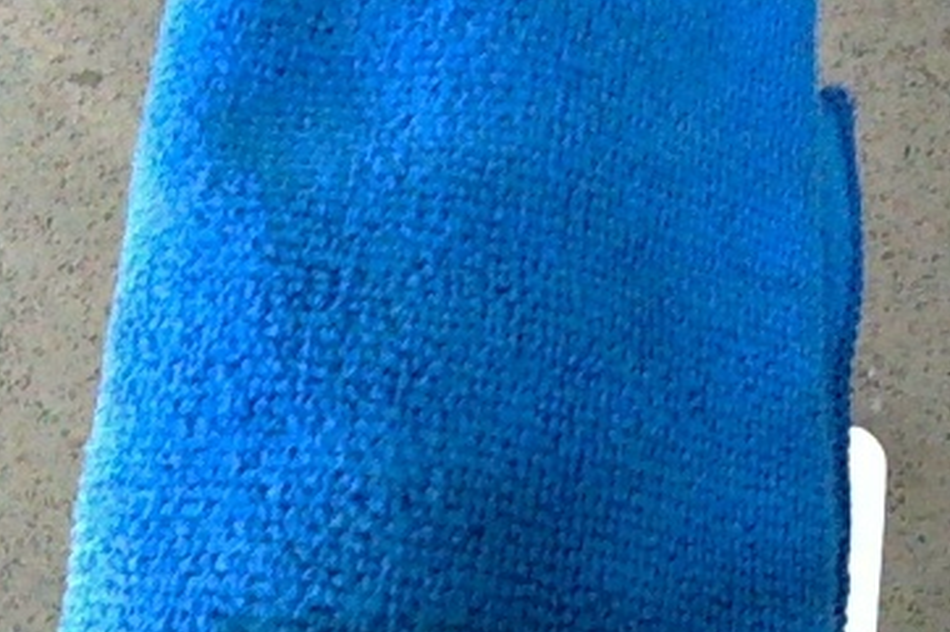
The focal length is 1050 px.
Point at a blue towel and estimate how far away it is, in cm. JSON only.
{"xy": [463, 478], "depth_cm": 10.7}
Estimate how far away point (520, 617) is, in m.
0.106
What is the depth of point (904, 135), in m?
0.290
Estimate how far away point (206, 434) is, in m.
0.110
